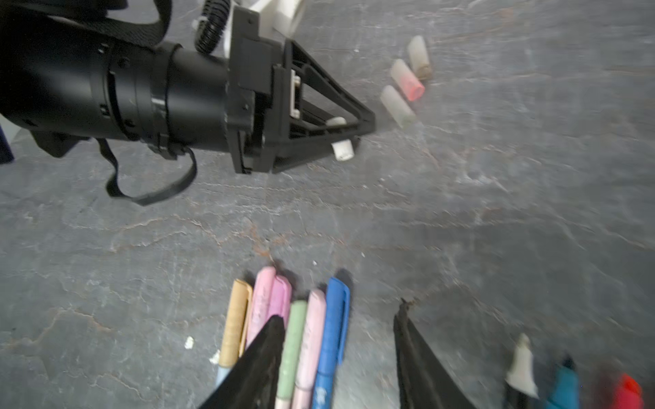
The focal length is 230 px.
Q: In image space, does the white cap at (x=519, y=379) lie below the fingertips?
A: Yes
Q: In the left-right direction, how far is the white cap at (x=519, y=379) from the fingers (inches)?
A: Right by 4.1 inches
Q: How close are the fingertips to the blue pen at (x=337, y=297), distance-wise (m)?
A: 0.074 meters
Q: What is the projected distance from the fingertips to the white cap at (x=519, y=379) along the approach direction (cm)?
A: 1.3 centimeters
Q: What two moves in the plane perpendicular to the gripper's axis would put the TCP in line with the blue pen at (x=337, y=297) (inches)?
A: Right by 0.1 inches, then down by 1.8 inches
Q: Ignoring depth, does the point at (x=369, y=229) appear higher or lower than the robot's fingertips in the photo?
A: Higher
